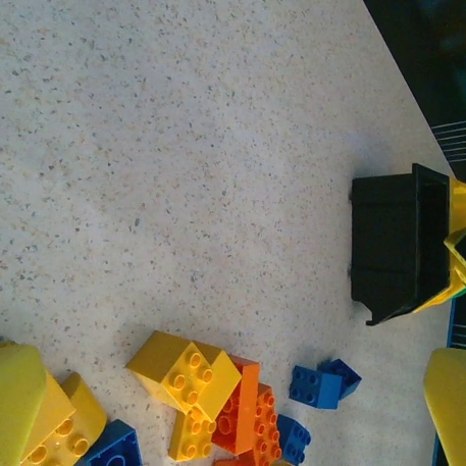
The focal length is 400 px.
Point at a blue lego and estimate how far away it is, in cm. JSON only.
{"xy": [115, 448], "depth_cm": 22.9}
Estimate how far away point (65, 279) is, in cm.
22.8
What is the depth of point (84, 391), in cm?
22.3
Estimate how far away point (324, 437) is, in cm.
42.8
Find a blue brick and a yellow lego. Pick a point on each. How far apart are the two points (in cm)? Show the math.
Blue brick: pixel (314, 389), depth ≈ 36.7 cm
Yellow lego: pixel (171, 368), depth ≈ 23.5 cm
Gap in the image plane ≈ 13.3 cm
Depth gap = 36.7 − 23.5 = 13.2 cm
Total distance = √(gap in the image plane² + depth gap²) = √(13.3² + 13.2²) = 18.7 cm
